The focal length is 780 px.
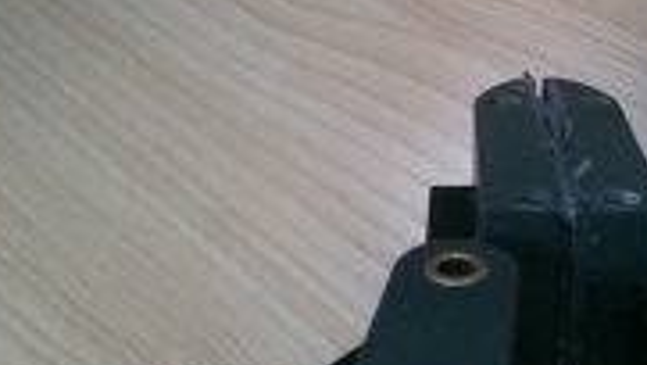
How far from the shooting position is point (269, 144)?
206mm

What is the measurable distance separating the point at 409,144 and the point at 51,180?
3.95 inches

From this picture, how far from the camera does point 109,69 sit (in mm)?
238

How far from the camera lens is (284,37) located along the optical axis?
21.9 centimetres

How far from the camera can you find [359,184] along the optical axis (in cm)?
19.1

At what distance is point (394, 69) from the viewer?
0.660 ft

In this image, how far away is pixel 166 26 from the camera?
237 millimetres

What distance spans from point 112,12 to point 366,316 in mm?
130

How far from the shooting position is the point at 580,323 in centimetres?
7.6

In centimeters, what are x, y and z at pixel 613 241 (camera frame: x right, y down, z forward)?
(2.8, 0.6, 7.4)

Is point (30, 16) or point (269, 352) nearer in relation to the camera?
point (269, 352)

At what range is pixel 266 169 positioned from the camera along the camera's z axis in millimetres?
203

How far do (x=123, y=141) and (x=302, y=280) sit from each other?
0.070m

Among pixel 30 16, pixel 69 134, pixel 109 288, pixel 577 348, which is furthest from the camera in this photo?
pixel 30 16

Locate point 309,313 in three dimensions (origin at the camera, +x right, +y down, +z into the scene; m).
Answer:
(-0.002, 0.029, 0.183)

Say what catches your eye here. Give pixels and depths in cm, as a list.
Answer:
- bench (80, 33): 24.9 cm

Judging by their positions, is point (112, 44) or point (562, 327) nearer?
point (562, 327)
